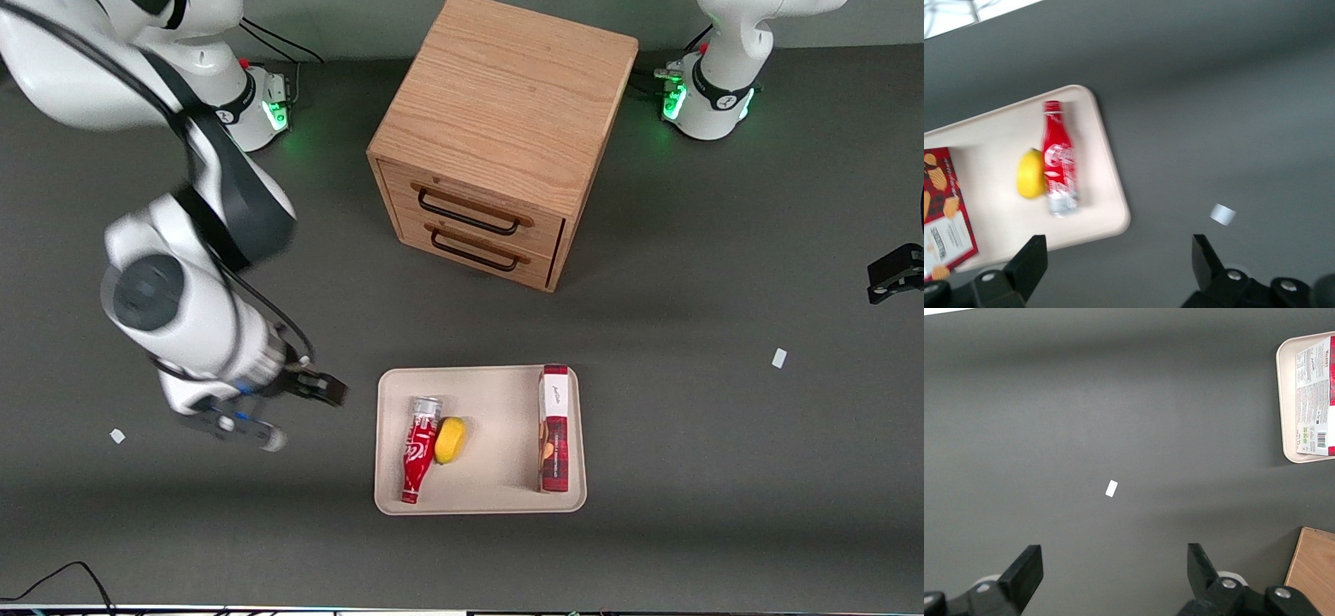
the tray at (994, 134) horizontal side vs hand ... left
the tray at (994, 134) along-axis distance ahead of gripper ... 30.5 cm
